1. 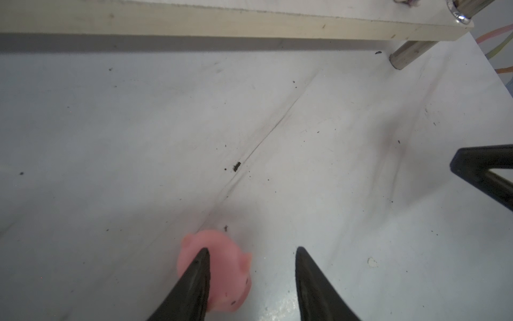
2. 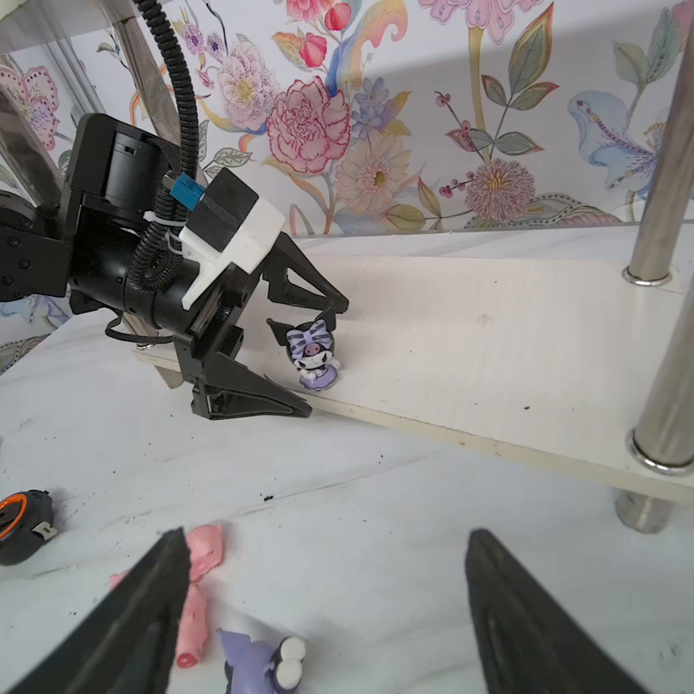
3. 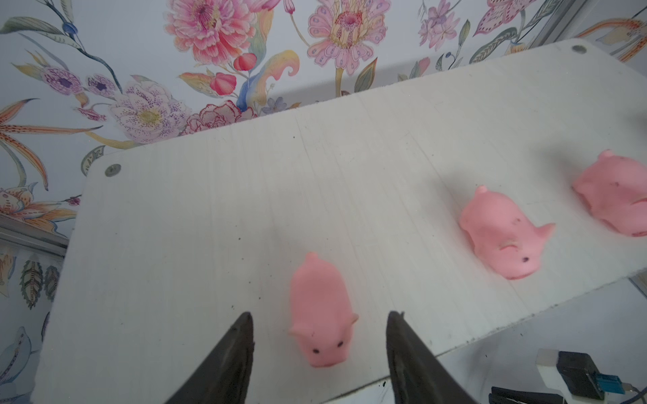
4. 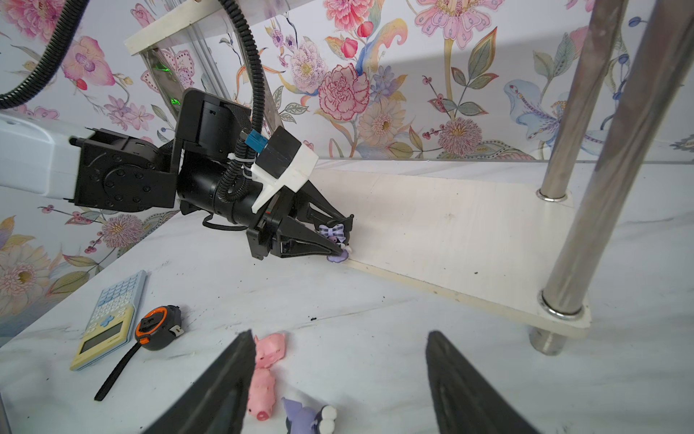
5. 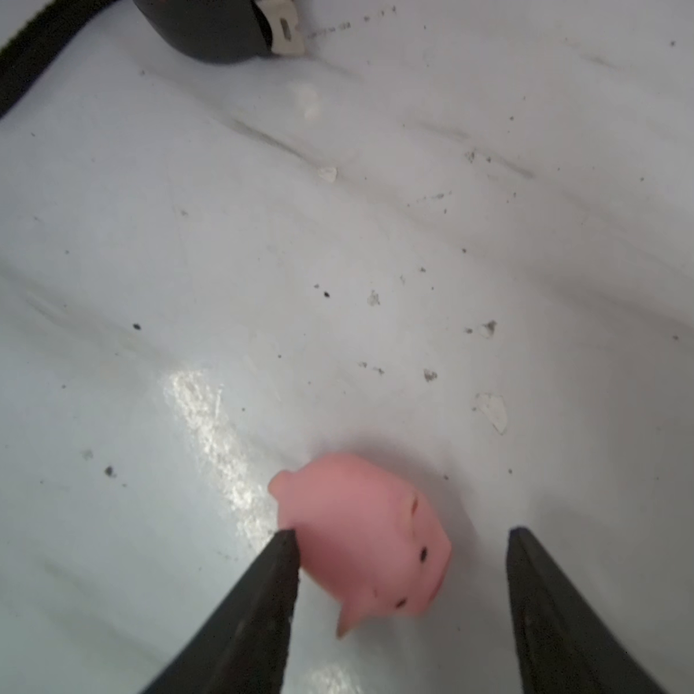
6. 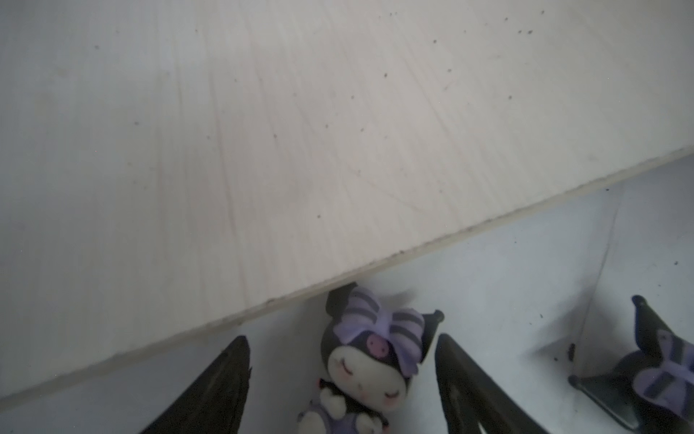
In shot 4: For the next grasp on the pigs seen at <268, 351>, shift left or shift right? Left.
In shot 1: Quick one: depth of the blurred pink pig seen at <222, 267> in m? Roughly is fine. Roughly 0.10 m.
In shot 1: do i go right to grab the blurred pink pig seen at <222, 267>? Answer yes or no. No.
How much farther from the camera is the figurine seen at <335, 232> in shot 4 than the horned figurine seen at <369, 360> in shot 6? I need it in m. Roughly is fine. 0.20 m.
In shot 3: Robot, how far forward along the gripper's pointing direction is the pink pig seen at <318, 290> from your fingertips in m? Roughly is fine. Roughly 0.02 m.
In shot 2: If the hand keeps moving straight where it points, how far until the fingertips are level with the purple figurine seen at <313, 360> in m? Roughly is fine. Roughly 0.19 m.
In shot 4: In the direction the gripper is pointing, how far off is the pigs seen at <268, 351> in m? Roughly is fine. Roughly 0.13 m.
